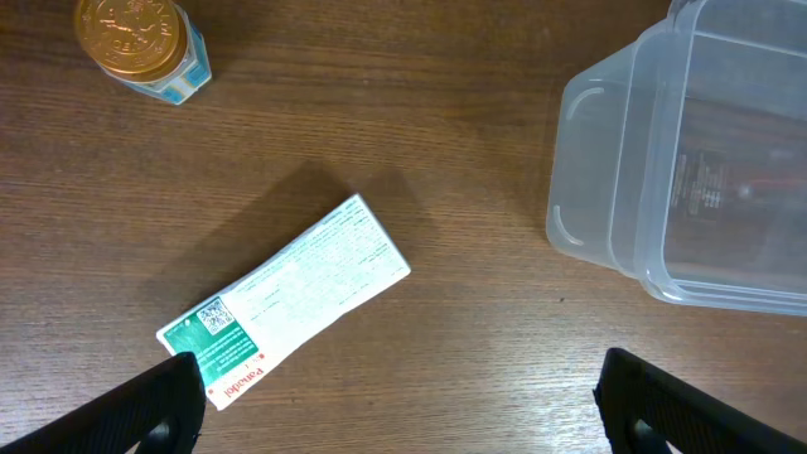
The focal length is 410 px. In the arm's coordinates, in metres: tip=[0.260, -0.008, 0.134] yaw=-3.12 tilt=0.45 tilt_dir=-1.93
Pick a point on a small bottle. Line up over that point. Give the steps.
Small bottle: pixel (141, 39)
Going straight down, the gripper lands at: (363, 284)
Offset right in the image ≈ -0.093 m
Offset up in the image ≈ 0.106 m
Image right, in the arm's axes = (cos(yaw), sin(yaw)) = (cos(-3.12), sin(-3.12)) = (-1.000, -0.022)
Image up, in the arm's axes = (-sin(yaw), cos(yaw)) = (0.022, -1.000)
Move = offset right × image right + offset up × image up = -0.093 × (-1.000, -0.022) + 0.106 × (0.022, -1.000) = (0.095, -0.104) m
Goal = tip + move = (0.260, -0.008) + (0.095, -0.104) = (0.355, -0.112) m
Length of the move = √(0.095² + (-0.104)²) = 0.141 m
Lined up before the move (within 0.02 m)? 0.141 ≥ 0.02, so no
